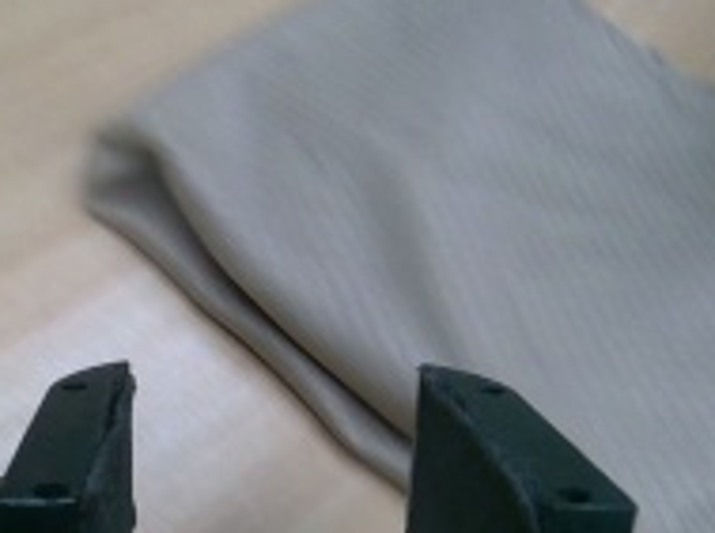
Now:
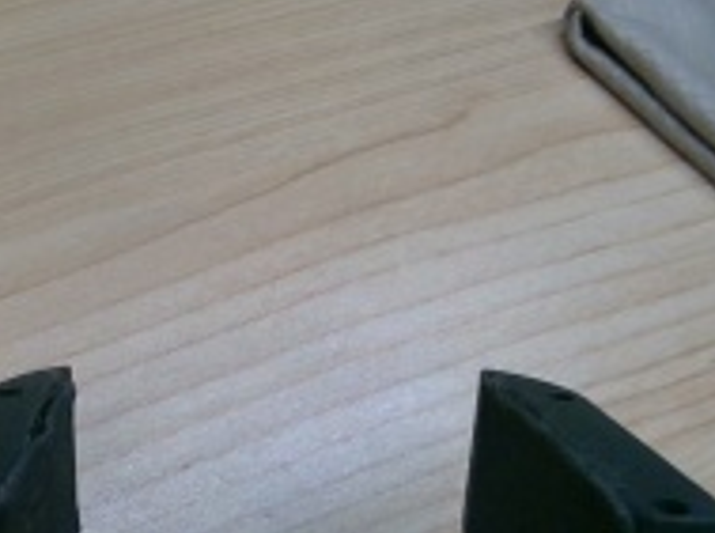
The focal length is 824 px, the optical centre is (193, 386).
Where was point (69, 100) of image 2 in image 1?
out of view
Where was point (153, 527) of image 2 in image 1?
out of view
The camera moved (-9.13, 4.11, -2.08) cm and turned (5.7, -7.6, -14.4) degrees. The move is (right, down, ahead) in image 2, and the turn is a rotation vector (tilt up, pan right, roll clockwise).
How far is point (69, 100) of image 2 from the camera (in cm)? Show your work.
Match in image 1: out of view, so can't triangulate
Depth by eye ≈ 17.3 cm
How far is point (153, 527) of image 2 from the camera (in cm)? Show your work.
Match in image 1: out of view, so can't triangulate
Depth by eye ≈ 12.1 cm
